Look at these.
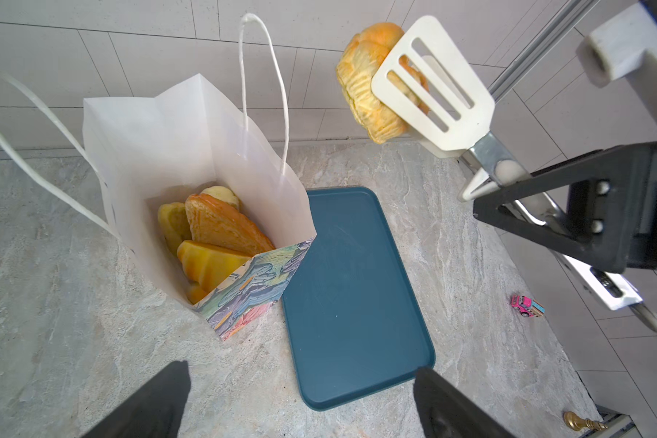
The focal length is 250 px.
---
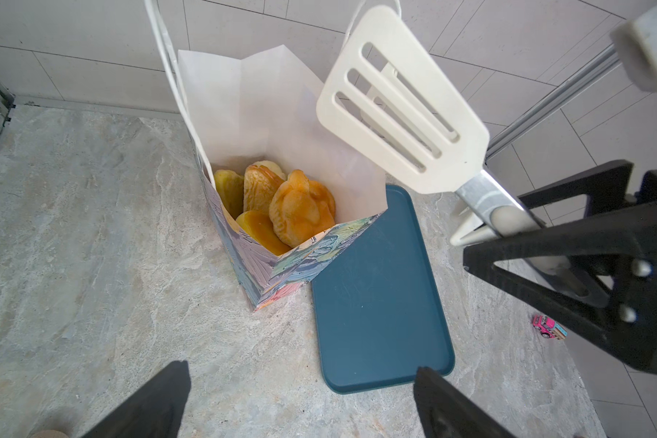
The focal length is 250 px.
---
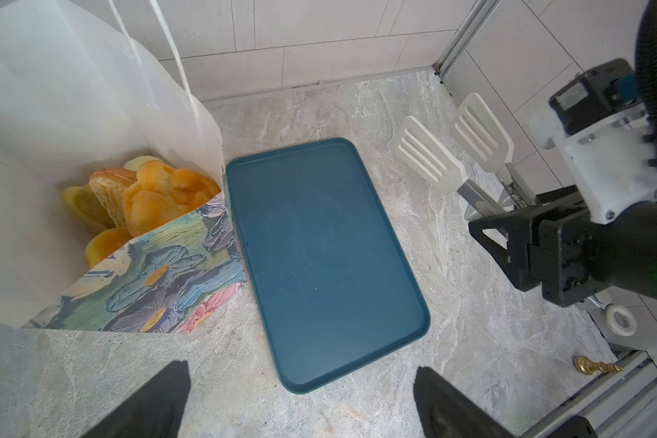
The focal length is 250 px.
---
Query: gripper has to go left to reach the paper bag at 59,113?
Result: Yes.
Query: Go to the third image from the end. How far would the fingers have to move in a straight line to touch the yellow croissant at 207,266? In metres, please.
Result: 0.208m.
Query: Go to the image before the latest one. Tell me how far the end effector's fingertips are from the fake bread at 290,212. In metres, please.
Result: 0.195m.
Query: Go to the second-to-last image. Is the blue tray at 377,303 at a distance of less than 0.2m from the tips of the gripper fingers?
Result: No.
